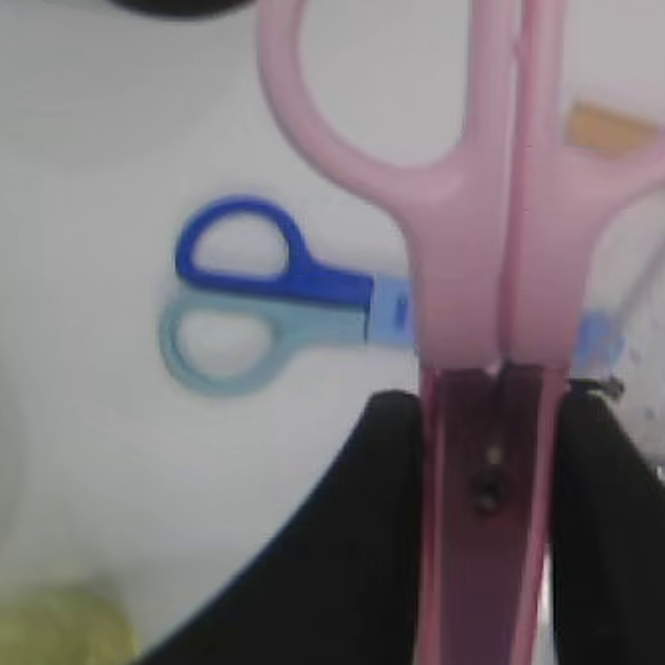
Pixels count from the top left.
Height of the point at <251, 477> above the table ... 0.0 cm
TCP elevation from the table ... 13.5 cm
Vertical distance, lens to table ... 26.0 cm
